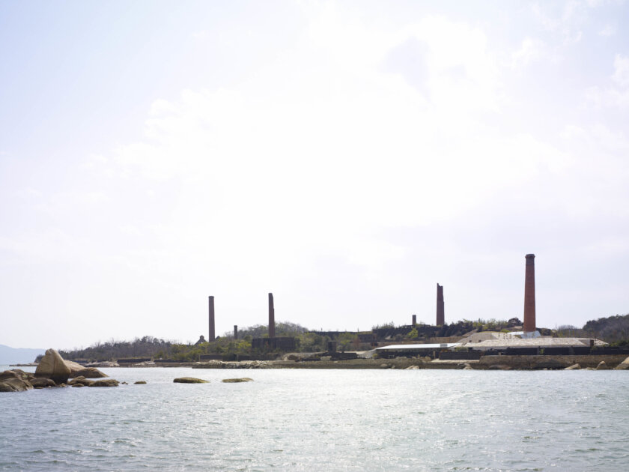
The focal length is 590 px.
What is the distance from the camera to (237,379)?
7538 centimetres

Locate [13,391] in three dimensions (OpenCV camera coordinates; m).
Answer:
(-30.20, 15.57, 59.31)

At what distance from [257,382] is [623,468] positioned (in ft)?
190

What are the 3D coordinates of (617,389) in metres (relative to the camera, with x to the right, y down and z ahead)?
(26.00, 13.21, 50.81)

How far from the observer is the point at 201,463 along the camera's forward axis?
22.3m

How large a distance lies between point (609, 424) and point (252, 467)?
20.6 m

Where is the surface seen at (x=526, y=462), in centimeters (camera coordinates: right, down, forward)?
(781, 836, 2186)

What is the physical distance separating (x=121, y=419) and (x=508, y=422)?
23022 mm

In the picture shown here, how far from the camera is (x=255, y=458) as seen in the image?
76.8 feet

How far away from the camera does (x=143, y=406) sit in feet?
147

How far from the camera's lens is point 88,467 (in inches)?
860

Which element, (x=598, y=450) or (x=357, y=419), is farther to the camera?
(x=357, y=419)

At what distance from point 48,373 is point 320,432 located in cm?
4706

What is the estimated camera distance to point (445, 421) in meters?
34.2

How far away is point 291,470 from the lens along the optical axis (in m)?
21.0

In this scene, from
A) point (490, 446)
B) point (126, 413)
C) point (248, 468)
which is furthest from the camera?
point (126, 413)

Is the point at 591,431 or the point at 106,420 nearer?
the point at 591,431

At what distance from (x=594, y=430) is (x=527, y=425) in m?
3.38

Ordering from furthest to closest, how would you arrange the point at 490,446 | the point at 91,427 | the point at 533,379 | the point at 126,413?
the point at 533,379, the point at 126,413, the point at 91,427, the point at 490,446

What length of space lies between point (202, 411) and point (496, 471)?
25.1m

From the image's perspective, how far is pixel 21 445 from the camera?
27422 mm

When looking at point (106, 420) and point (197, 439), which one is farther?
point (106, 420)

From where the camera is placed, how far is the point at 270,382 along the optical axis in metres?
73.5
